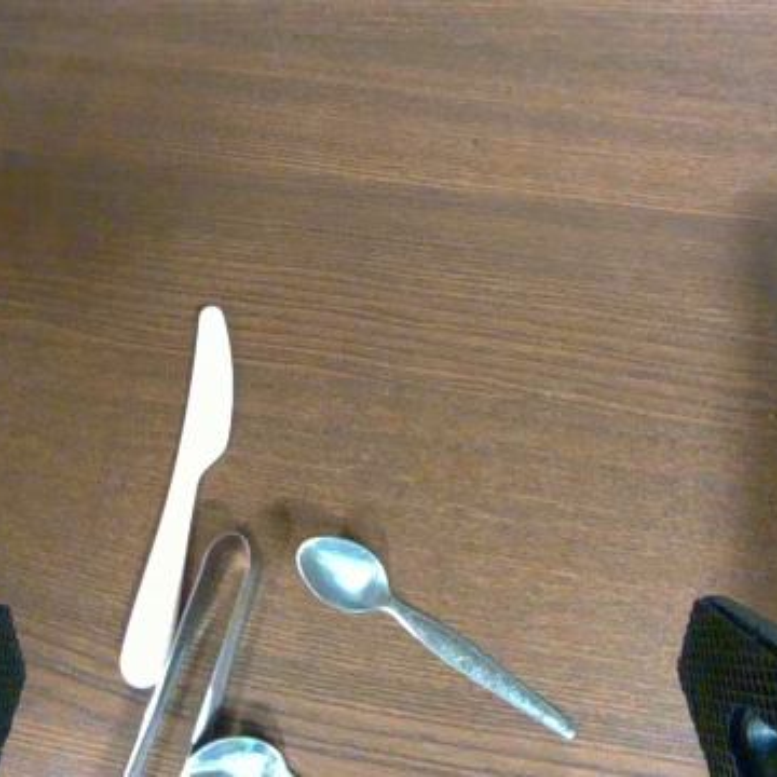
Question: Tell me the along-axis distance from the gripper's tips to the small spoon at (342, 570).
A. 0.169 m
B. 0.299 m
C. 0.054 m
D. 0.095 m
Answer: A

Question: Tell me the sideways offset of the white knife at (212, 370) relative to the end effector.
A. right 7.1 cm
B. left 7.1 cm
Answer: B

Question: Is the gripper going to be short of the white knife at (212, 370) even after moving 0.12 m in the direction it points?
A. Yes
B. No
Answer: A

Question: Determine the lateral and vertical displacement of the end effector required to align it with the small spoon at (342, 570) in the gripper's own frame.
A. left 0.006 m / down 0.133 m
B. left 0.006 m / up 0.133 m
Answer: A

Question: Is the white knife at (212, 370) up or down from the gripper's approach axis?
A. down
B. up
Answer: A

